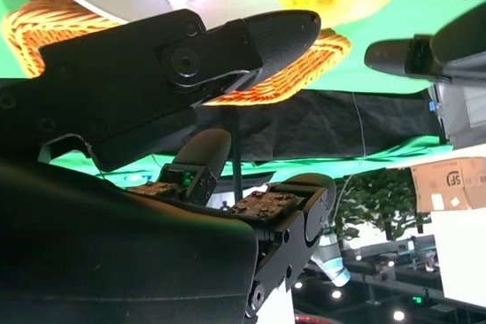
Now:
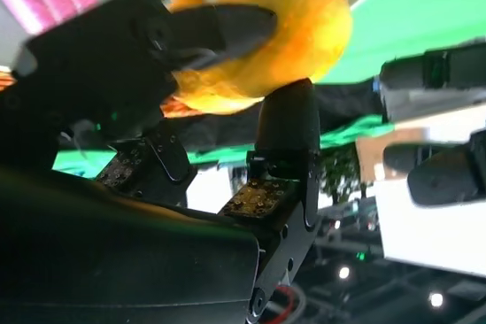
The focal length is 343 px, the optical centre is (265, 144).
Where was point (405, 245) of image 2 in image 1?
[468, 285]
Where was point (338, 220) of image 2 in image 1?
[392, 259]
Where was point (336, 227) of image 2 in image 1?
[390, 265]
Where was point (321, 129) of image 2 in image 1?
[376, 146]
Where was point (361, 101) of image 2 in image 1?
[417, 120]
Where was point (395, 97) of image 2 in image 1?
[455, 122]
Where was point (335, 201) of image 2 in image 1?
[388, 236]
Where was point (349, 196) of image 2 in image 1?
[404, 231]
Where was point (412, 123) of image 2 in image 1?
[473, 151]
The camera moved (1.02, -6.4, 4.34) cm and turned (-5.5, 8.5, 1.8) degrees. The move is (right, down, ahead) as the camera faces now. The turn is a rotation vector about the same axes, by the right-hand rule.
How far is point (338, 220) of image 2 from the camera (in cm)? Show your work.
Same point in image 1: (392, 259)
Lens distortion: small
Without the rotation = (392, 259) rotated by (5.5, -8.5, -1.8) degrees = (337, 216)
Parallax in y = 216 - 220 = -4 px, too small to triangulate
Depth ~ 697.9 cm
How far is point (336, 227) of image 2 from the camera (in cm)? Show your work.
Same point in image 1: (390, 265)
Lens distortion: small
Without the rotation = (390, 265) rotated by (5.5, -8.5, -1.8) degrees = (335, 222)
Parallax in y = 222 - 227 = -5 px, too small to triangulate
Depth ~ 691.6 cm
